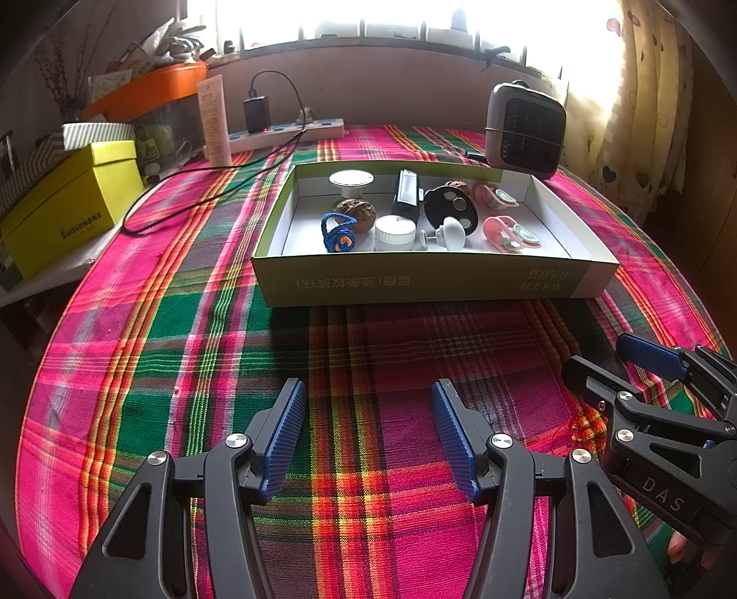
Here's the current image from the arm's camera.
What's the spatial distance between the shallow green-and-white box near (429, 281) and the plaid-covered counter near (369, 350)?
Roughly 5 centimeters in a straight line.
How far off is pixel (314, 268) from whoever took this picture?
Maybe 14 centimeters.
Can you measure pixel (593, 184) to the white knob near (449, 234)?
~80 centimeters
Order the shallow green-and-white box near (429, 281) and the dark rectangular bar near (406, 196) by distance to the camera: which is closest?
Looks like the shallow green-and-white box.
